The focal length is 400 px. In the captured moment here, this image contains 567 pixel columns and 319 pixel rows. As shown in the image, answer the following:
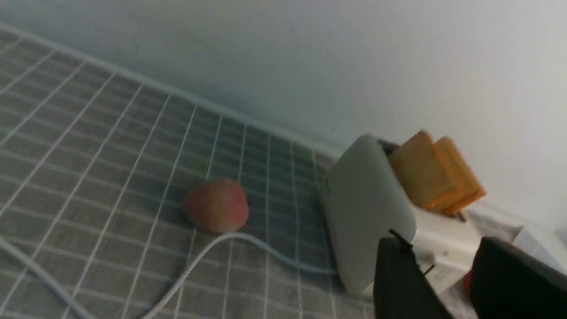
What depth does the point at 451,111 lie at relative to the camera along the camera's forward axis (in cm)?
64.8

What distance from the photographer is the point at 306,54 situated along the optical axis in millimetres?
573

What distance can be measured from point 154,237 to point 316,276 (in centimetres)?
19.5

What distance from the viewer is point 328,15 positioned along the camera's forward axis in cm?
53.6

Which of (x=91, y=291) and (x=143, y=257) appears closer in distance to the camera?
(x=91, y=291)

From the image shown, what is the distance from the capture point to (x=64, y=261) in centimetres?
34.9

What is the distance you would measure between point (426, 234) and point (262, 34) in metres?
0.35

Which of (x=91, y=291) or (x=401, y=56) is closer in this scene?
(x=91, y=291)

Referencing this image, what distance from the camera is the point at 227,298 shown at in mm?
401

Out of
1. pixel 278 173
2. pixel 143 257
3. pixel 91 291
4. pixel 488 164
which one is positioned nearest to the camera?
pixel 91 291

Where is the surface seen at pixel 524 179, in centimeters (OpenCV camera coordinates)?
(44.9, 2.8, 75.7)

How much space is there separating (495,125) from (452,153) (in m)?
0.31

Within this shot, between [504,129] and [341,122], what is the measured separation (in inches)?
10.86

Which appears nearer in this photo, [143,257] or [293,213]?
[143,257]

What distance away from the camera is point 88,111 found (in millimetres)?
476

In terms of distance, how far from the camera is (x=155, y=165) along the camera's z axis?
1.544 ft

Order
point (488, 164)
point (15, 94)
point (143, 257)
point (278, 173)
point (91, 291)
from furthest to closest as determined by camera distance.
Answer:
1. point (488, 164)
2. point (278, 173)
3. point (15, 94)
4. point (143, 257)
5. point (91, 291)

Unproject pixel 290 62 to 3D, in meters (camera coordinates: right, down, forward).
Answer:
(0.007, -0.149, 0.581)

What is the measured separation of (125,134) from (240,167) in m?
0.15

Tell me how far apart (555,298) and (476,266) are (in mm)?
29

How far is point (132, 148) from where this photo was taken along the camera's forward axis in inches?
18.51

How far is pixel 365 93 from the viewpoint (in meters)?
0.62

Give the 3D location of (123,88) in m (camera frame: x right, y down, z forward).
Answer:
(-0.215, -0.101, 0.533)
